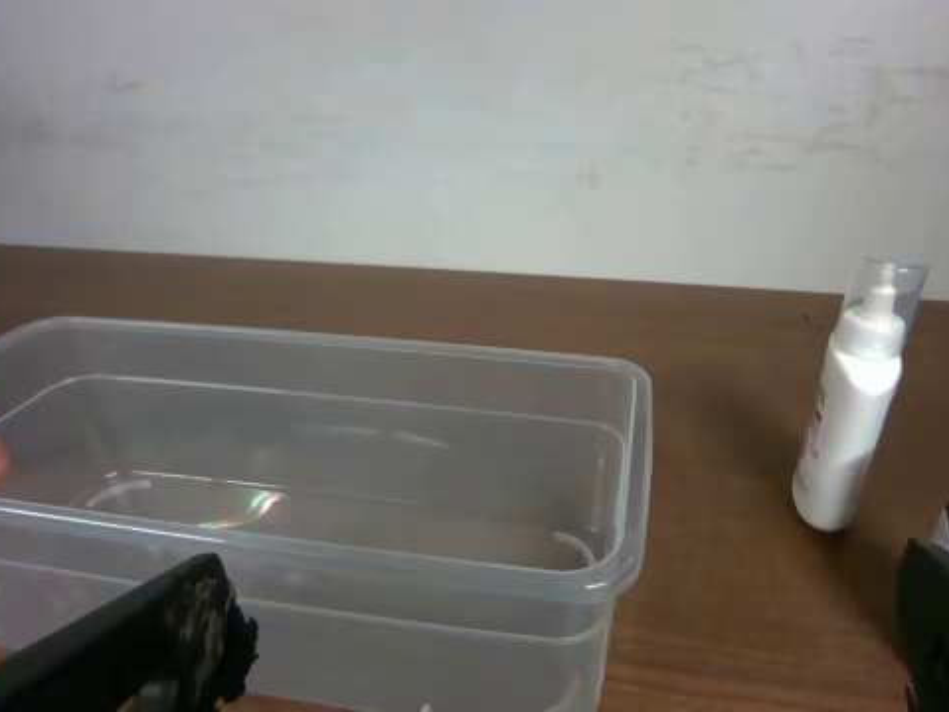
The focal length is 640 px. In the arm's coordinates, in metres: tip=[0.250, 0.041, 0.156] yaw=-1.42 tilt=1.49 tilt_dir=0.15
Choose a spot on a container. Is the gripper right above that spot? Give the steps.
Container: pixel (406, 481)
Spot straight below the gripper: below the image
Offset right in the image ≈ -0.073 m
Offset up in the image ≈ 0.201 m
Image right, in the arm's axes = (cos(yaw), sin(yaw)) = (cos(-1.42), sin(-1.42)) = (0.150, -0.989)
Image up, in the arm's axes = (-sin(yaw), cos(yaw)) = (0.989, 0.150)
Move = offset right · image right + offset up · image up = -0.073 · (0.150, -0.989) + 0.201 · (0.989, 0.150) = (0.188, 0.102) m
Goal = tip + move = (0.250, 0.041) + (0.188, 0.102) = (0.438, 0.143) m
Length of the move = √(0.188² + 0.102²) = 0.214 m
Lined up (within 0.02 m)? 0.214 ≥ 0.02, so no
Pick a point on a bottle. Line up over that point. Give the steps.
Bottle: pixel (862, 368)
Spot straight below the gripper: below the image
Offset right in the image ≈ 0.148 m
Offset up in the image ≈ 0.189 m
Image right, in the arm's axes = (cos(yaw), sin(yaw)) = (cos(-1.42), sin(-1.42)) = (0.150, -0.989)
Image up, in the arm's axes = (-sin(yaw), cos(yaw)) = (0.989, 0.150)
Move = offset right · image right + offset up · image up = 0.148 · (0.150, -0.989) + 0.189 · (0.989, 0.150) = (0.209, -0.118) m
Goal = tip + move = (0.250, 0.041) + (0.209, -0.118) = (0.459, -0.077) m
Length of the move = √(0.209² + (-0.118)²) = 0.240 m
Lined up to begin with (within 0.02 m)? 0.240 ≥ 0.02, so no
